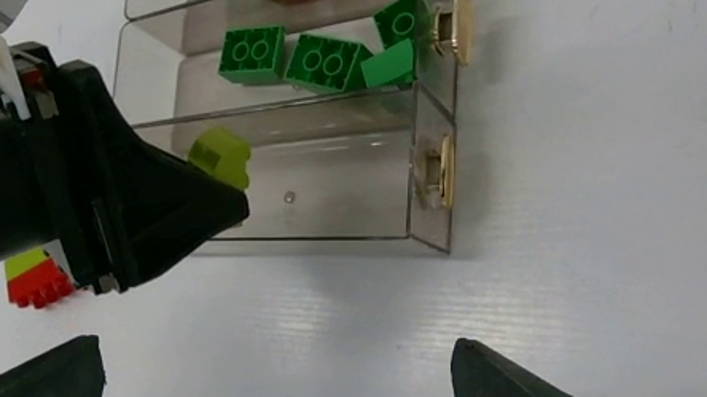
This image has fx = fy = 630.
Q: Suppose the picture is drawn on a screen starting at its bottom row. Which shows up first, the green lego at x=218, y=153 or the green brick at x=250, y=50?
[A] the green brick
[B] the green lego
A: [B] the green lego
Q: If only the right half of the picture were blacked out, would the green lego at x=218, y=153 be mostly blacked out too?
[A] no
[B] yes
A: [A] no
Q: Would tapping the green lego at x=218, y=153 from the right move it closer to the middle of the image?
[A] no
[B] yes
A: [A] no
